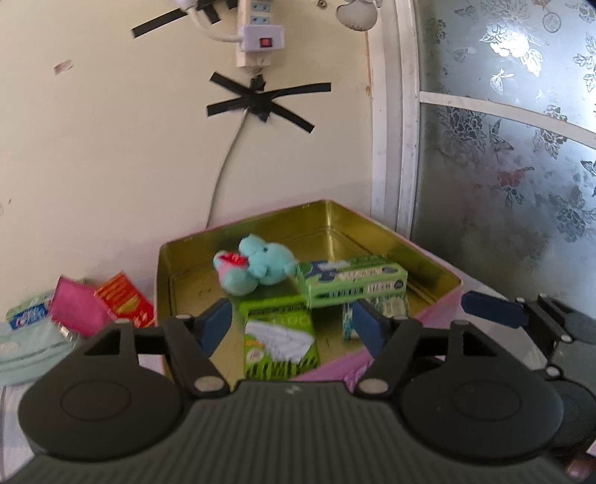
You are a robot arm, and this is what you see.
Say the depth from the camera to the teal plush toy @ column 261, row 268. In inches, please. About 13.5 in.
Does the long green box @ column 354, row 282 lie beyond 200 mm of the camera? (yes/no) Yes.
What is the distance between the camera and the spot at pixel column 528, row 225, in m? About 0.331 m.
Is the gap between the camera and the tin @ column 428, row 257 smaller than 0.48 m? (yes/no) Yes.
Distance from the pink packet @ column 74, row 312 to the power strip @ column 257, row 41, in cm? About 45.1 cm.
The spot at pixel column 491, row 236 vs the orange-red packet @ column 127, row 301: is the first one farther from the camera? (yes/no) Yes.
